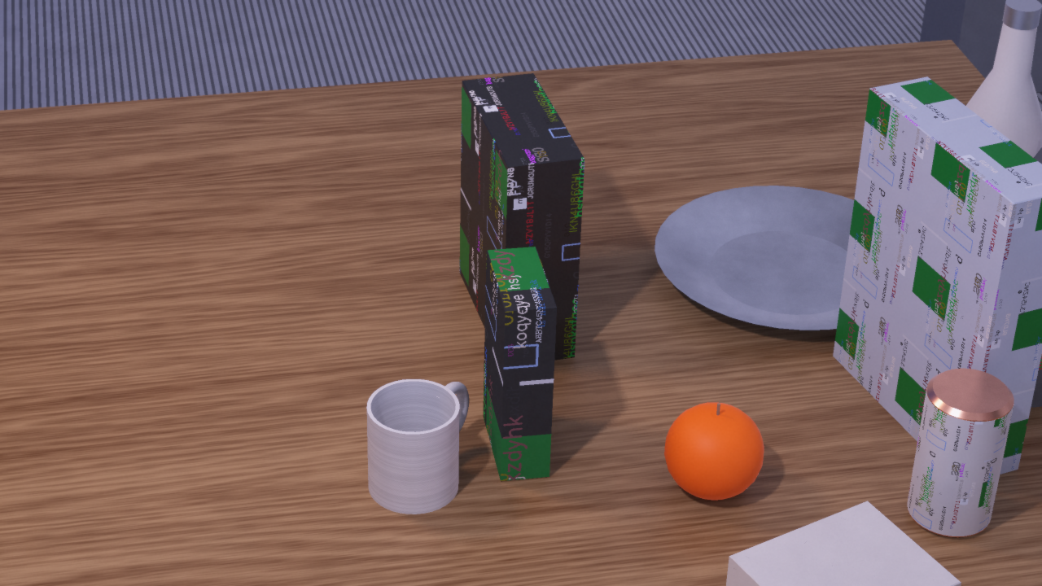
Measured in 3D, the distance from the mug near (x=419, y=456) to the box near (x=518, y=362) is 0.1m.
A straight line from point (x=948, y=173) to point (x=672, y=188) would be 0.5m long.
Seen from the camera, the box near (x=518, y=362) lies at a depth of 1.6m.
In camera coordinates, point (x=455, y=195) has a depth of 2.0m.
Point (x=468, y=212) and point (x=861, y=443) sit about 0.4m from each other.
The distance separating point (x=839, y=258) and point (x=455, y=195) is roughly 0.4m.
